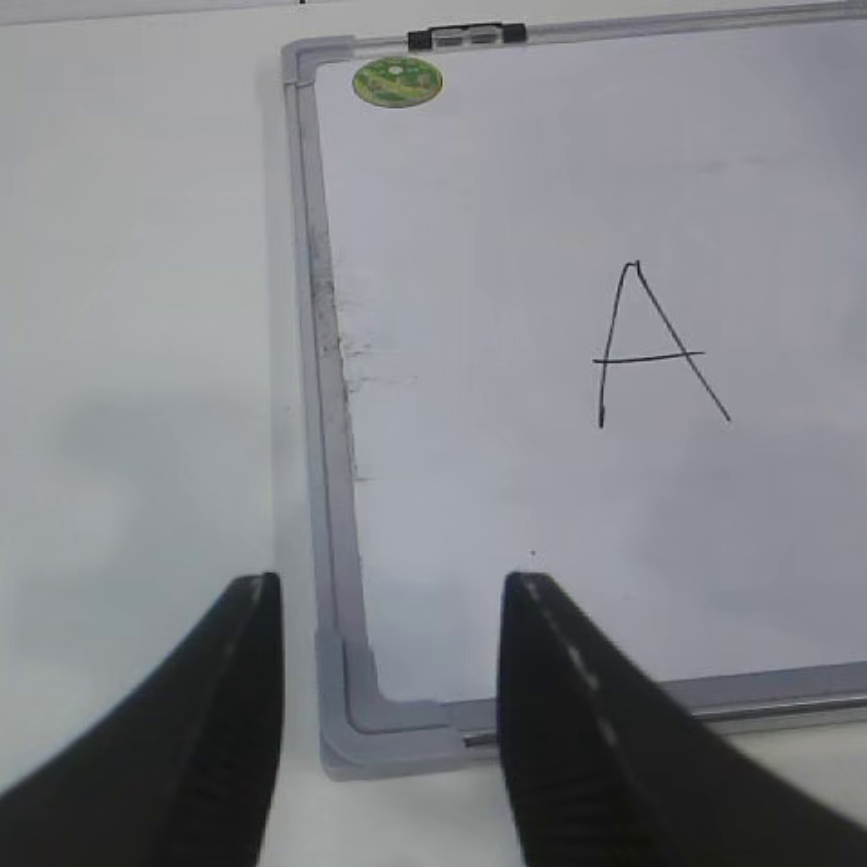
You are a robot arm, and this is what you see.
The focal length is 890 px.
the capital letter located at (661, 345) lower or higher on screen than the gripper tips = Higher.
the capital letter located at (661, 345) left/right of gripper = Right.
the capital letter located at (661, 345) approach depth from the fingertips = 280 mm.
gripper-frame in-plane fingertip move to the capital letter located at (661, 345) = Right: 124 mm / down: 46 mm.
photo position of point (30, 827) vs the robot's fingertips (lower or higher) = Lower.
